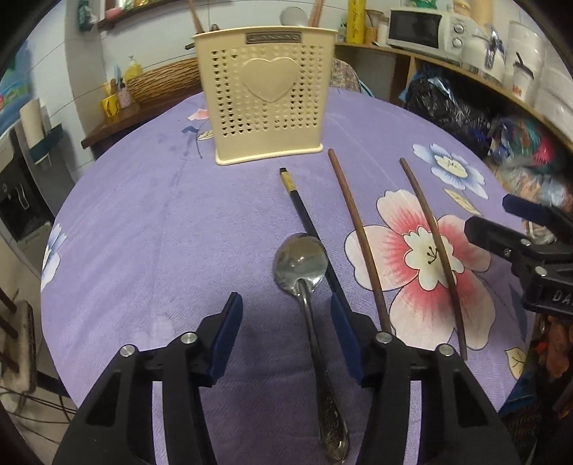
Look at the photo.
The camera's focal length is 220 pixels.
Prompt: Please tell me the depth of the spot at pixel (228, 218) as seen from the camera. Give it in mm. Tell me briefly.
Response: About 179 mm from the camera.

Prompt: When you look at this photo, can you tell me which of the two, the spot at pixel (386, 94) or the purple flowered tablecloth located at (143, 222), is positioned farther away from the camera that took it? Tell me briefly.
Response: The spot at pixel (386, 94), I'd say.

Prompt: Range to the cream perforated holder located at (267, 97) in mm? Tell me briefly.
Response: About 186 mm from the camera.

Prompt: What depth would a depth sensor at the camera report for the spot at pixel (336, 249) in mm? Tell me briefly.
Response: Estimated at 160 mm.

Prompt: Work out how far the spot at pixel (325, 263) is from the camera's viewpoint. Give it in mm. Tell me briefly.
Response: Somewhere near 139 mm.

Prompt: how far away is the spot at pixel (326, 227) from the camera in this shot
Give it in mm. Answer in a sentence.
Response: The camera is 174 mm from the spot at pixel (326, 227).

